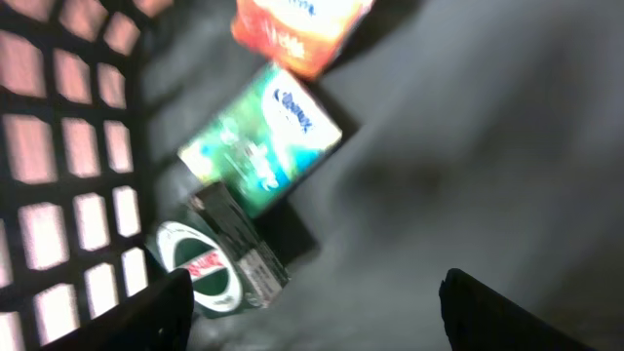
(1) To get my fingers lined up with the small Kleenex pack at column 269, row 136, which way and how far do I move sideways in millimetres? Number only. Positive means right.
Solution: -23
(2) To get my fingers lined up with the snack bag at column 295, row 29, which way and how far do I move sideways in millimetres? Number only. Positive means right.
Solution: -8
(3) Is the snack bag at column 295, row 29 higher or lower than the gripper's aim point in the wrist camera, and by what distance in millimetres? Number only. Positive means down.
Solution: -69
(4) What depth does the camera see the small Kleenex pack at column 269, row 136 at in millimetres? Number only.
Solution: 163
(5) Suppose you drive the end effector forward by 100 mm. Would you still come up short of the snack bag at column 295, row 29? Write 1 for yes and 0 for no.
Solution: 0
